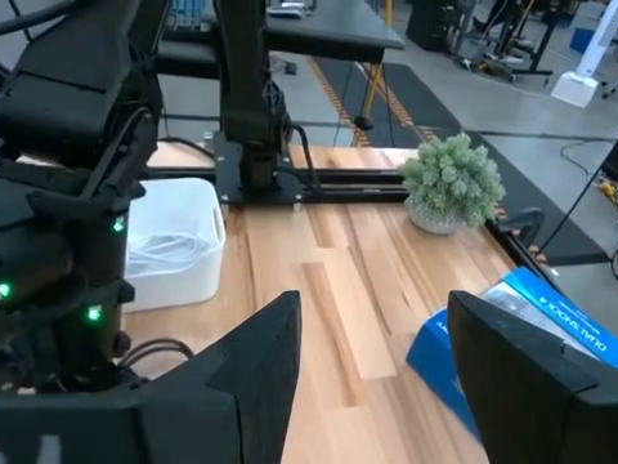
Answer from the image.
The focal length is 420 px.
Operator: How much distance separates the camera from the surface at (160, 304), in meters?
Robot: 0.464
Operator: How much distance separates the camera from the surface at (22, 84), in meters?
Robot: 0.242
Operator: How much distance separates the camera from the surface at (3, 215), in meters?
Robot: 0.208
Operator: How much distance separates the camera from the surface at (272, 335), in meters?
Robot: 0.078
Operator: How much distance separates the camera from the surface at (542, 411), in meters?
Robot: 0.062
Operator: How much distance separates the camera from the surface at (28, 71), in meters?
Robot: 0.245
